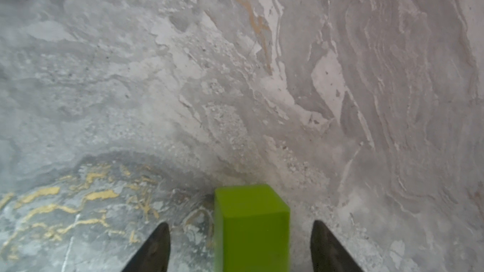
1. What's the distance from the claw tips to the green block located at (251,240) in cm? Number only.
0.4
